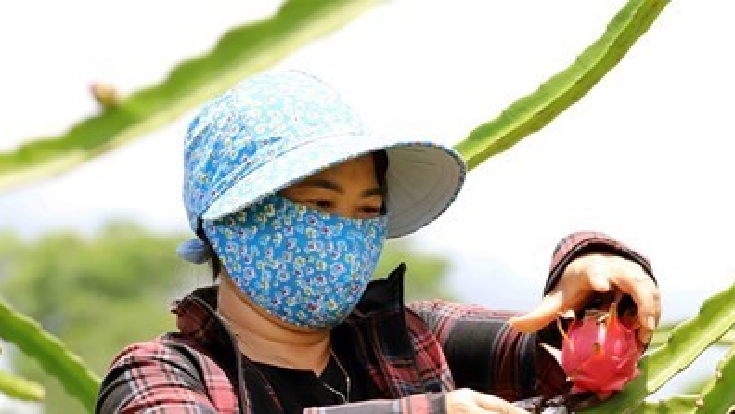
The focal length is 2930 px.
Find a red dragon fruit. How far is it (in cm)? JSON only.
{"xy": [600, 351], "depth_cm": 287.7}
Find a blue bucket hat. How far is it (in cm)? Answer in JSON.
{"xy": [299, 149], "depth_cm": 290.9}
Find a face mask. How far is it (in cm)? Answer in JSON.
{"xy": [297, 258], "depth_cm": 290.1}
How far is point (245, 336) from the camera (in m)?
2.953
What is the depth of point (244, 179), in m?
2.913
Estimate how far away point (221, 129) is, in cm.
298.1
